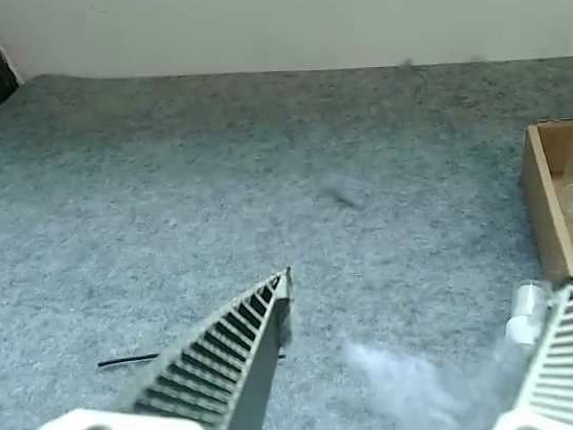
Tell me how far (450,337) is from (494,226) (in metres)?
0.086

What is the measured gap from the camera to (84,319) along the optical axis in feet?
0.998

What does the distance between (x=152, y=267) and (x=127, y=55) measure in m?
0.292

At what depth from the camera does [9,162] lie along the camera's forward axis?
1.482ft

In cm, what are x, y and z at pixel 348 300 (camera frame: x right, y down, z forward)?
(3.7, 5.0, 27.7)

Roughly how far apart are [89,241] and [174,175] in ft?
0.274

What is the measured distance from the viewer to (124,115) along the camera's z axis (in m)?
0.476

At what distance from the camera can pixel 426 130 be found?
14.79 inches

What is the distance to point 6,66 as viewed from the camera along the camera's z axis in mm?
555

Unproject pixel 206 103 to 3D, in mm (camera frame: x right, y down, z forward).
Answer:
(-78, -110, 466)

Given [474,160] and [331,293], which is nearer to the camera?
[331,293]

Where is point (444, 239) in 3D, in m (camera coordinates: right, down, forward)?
(0.100, 0.015, 0.296)

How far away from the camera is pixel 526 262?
0.895 ft

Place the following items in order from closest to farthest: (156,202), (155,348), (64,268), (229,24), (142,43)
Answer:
(155,348) < (64,268) < (156,202) < (229,24) < (142,43)

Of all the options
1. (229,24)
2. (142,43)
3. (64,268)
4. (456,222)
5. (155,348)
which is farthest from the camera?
(142,43)

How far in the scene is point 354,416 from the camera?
230mm

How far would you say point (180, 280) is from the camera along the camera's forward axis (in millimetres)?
313

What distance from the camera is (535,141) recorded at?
11.34 inches

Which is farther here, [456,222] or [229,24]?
[229,24]

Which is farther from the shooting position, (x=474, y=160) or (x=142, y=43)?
(x=142, y=43)

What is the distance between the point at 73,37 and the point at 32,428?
41.0 cm

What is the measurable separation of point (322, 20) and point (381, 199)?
8.08 inches

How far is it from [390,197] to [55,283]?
0.239 meters
